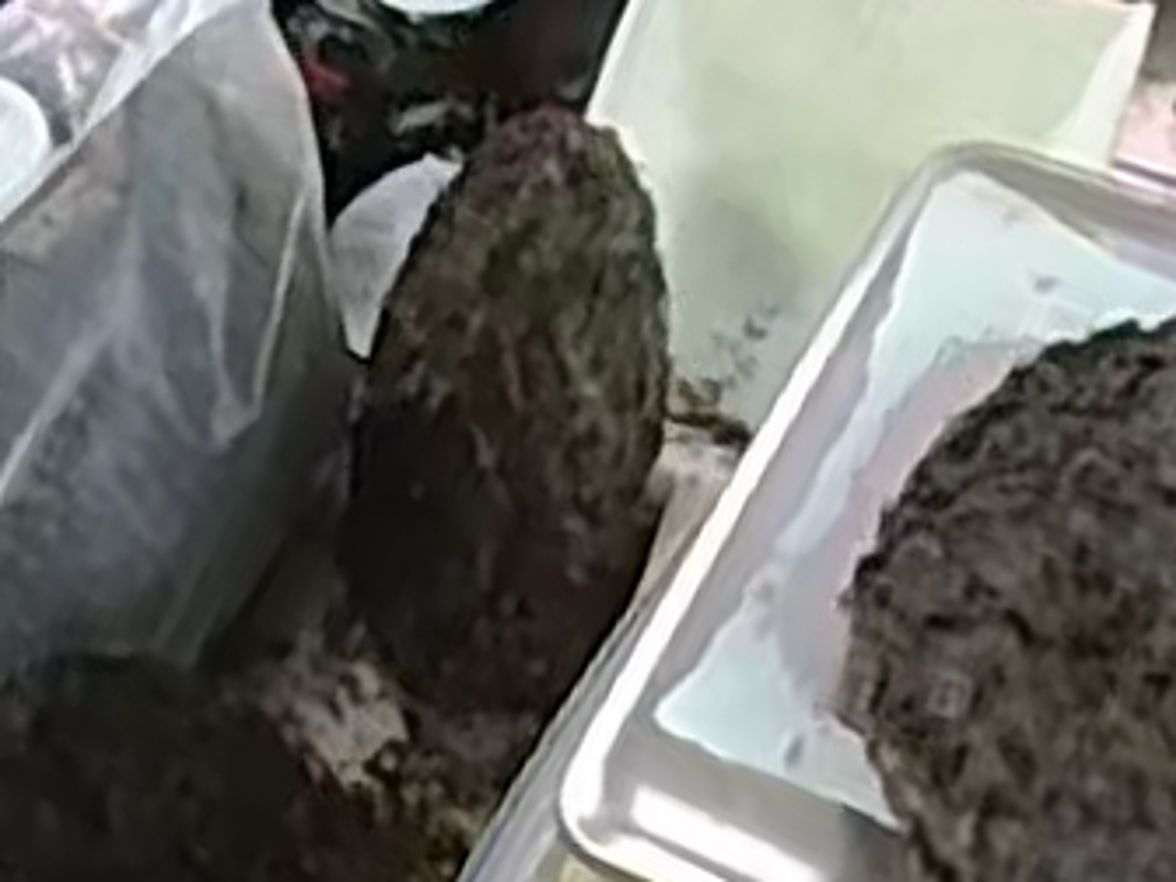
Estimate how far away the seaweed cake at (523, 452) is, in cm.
83.9
